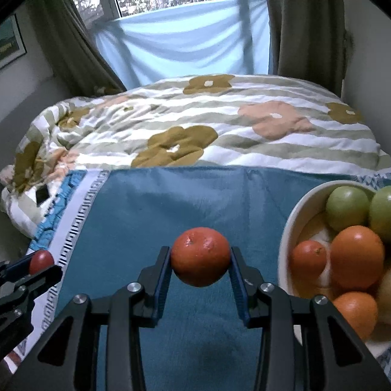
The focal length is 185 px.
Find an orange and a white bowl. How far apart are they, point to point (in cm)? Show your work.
Orange: pixel (200, 255), depth ~ 9.4 cm
White bowl: pixel (284, 241), depth ~ 14.4 cm
Offset across the image ~ 7.2 cm
Depth offset = 14.4 - 9.4 = 5.0 cm
Distance = sqrt(offset across the image**2 + depth offset**2) = sqrt(7.2**2 + 5.0**2) = 8.8 cm
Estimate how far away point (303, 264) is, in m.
0.132
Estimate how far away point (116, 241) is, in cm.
21.1
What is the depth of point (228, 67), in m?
1.072
